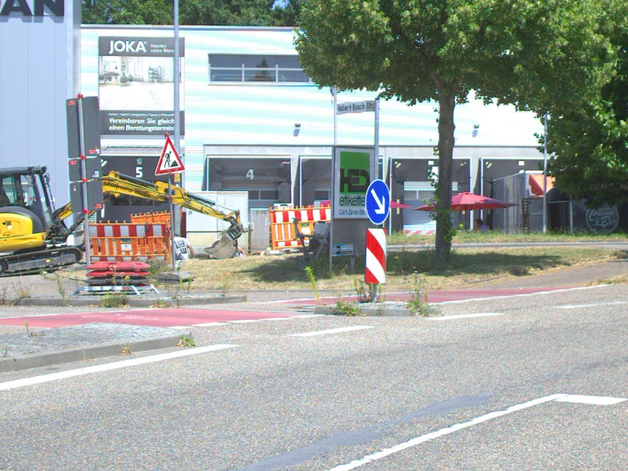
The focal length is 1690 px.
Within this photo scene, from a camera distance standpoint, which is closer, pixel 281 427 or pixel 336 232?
pixel 281 427

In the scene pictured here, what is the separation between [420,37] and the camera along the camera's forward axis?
32050 mm

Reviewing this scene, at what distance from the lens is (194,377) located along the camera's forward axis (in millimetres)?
14648

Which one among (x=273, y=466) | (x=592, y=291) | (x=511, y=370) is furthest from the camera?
(x=592, y=291)

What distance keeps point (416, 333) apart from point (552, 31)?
12.8 m

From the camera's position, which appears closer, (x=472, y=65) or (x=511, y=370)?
(x=511, y=370)

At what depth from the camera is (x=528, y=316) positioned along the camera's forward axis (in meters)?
21.8

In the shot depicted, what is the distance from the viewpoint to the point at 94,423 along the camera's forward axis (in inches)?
466

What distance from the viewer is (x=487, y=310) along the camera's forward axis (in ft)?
74.8

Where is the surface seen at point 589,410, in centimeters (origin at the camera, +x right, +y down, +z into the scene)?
(213, 134, 1297)

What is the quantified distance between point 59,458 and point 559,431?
3575mm

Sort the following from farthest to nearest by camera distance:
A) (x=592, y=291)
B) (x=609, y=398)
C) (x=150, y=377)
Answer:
(x=592, y=291) → (x=150, y=377) → (x=609, y=398)

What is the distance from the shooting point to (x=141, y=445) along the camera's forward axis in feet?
35.4

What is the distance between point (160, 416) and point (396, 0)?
766 inches

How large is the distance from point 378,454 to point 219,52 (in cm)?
6028

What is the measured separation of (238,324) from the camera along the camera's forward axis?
20.0m

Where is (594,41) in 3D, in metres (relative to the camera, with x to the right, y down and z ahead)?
(5.11, -3.52, 30.64)

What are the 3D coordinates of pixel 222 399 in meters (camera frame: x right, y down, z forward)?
(-0.73, 1.29, 13.31)

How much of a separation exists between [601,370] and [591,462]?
216 inches

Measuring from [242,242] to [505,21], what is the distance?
10.4m

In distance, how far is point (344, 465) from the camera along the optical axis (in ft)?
33.1

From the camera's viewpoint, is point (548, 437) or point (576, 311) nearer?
point (548, 437)

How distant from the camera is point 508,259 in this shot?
1388 inches
